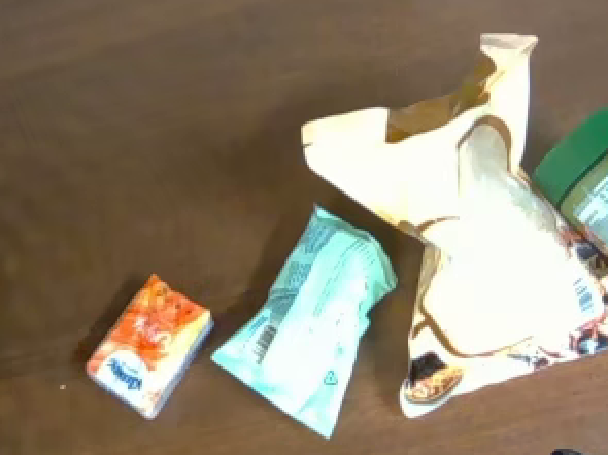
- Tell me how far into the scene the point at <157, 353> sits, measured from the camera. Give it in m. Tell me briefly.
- The estimated depth of the point at <157, 353> from the camera is 0.400 m.
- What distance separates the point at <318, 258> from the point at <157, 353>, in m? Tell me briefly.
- Measured point to point, the point at <318, 258> and the point at <157, 353> are 0.114 m apart.
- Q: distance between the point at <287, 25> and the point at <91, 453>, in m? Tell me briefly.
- The point at <287, 25> and the point at <91, 453> sit about 0.357 m from each other.
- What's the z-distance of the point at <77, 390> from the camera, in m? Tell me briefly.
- The depth of the point at <77, 390> is 0.421 m.
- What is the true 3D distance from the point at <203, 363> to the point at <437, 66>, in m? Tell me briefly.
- Between the point at <203, 363> and the point at <437, 66>, the distance is 0.278 m.
